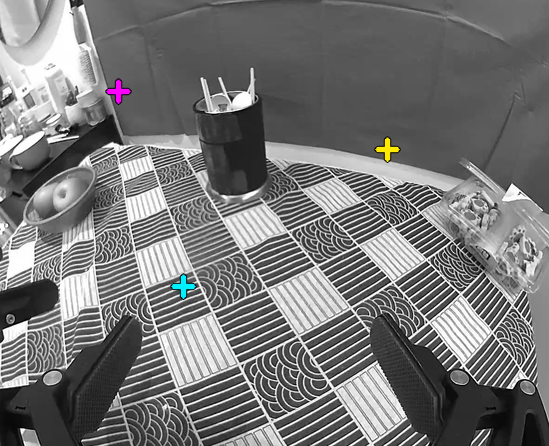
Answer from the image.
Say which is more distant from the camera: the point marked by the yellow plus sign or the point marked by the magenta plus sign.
The point marked by the magenta plus sign
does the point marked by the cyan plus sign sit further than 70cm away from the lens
No
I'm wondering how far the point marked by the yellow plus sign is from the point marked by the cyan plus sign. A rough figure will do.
44cm
